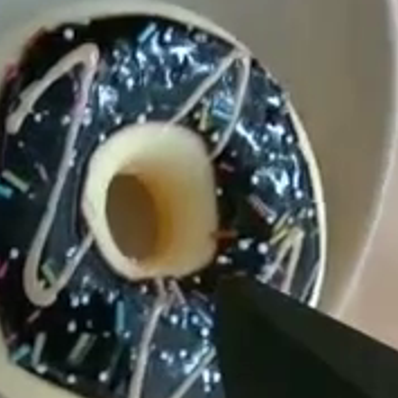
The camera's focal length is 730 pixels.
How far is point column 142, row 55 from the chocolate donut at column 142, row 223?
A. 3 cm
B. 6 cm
A
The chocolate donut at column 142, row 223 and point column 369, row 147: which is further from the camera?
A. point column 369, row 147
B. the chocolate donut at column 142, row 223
A
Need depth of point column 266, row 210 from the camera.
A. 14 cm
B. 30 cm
A
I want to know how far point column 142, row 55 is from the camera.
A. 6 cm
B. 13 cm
B
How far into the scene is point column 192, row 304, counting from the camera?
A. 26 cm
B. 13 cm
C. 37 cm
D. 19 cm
B
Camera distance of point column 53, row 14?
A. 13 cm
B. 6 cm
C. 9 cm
A
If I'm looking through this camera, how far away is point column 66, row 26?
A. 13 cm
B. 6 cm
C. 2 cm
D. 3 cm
A
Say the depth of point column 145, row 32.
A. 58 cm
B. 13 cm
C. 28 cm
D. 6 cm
B
